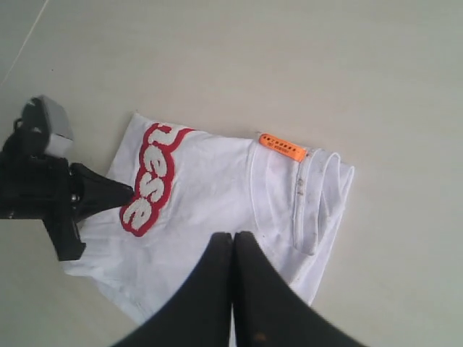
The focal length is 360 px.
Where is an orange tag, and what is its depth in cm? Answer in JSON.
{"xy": [282, 147], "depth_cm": 40.3}
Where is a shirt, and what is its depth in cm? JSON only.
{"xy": [216, 195], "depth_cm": 43.3}
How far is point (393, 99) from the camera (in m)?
0.371
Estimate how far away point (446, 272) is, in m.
0.305
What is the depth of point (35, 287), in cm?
54.8
